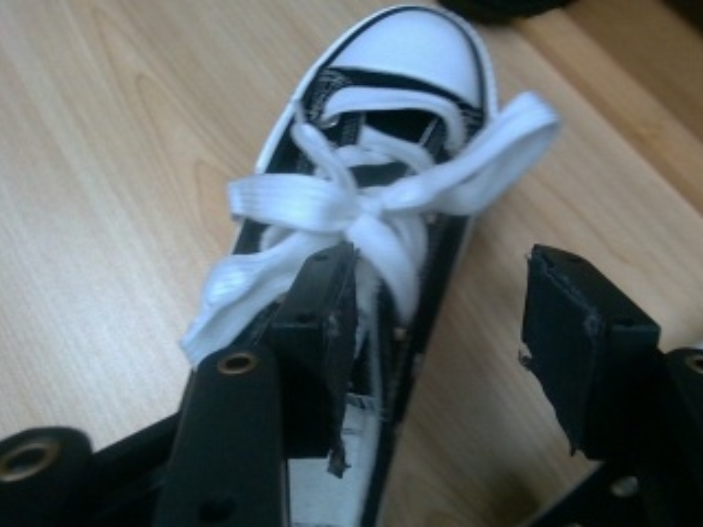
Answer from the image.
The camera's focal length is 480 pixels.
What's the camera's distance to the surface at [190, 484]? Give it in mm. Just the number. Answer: 51
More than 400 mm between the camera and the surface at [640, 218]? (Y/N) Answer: N.
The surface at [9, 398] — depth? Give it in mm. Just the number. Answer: 189
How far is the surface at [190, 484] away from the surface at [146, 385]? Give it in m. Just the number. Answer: 0.153
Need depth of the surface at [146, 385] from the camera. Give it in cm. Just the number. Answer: 18.9
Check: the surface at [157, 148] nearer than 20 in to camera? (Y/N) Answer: Y.
